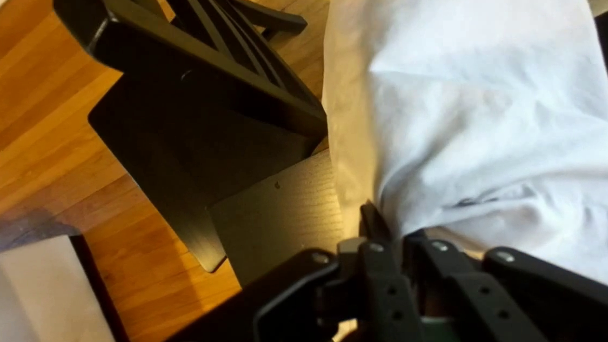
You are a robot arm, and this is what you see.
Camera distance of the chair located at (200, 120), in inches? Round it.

37 inches.

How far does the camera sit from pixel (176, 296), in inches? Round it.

Depth: 65 inches.

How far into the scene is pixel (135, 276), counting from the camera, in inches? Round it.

Its depth is about 68 inches.

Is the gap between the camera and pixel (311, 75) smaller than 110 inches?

Yes.

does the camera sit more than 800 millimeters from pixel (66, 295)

Yes.

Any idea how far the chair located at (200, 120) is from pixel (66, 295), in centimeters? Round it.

~120 centimeters

